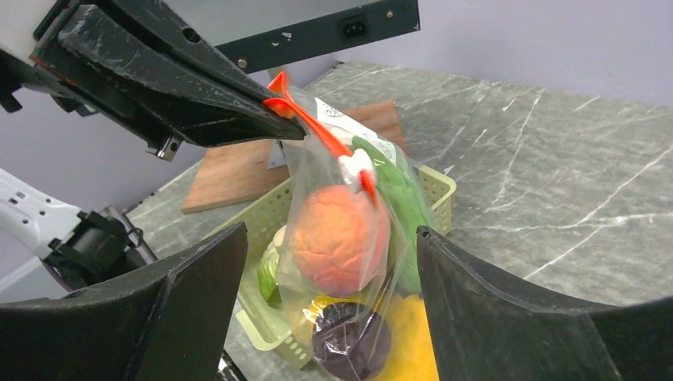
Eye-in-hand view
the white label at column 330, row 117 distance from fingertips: 96 millimeters
